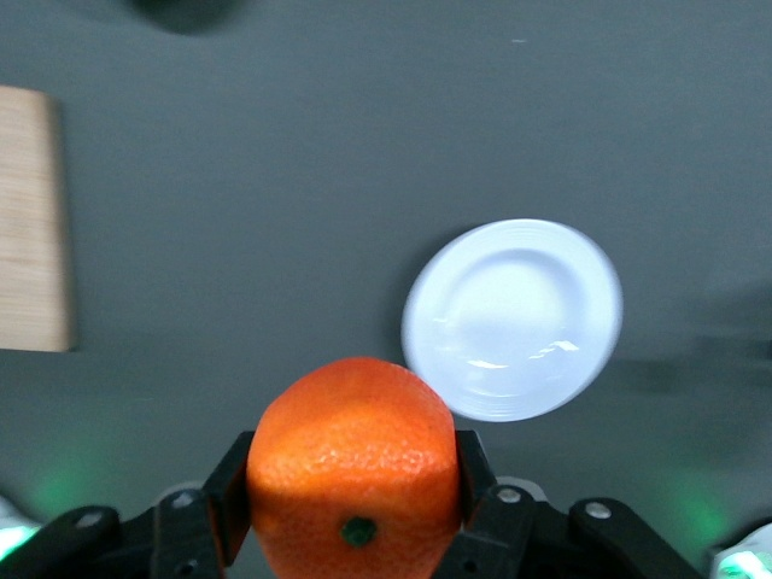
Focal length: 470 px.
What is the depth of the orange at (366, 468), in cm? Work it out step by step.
True size ≈ 5.8 cm
Edge pixels: (247, 468), (457, 468)
Size in pixels = 457 - 247 = 210 px
Distance = focal length * true size / size in pixels = 470 * 5.8 / 210 = 13.0 cm
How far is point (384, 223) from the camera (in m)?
0.464
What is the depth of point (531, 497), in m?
0.112
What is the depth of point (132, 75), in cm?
40.4
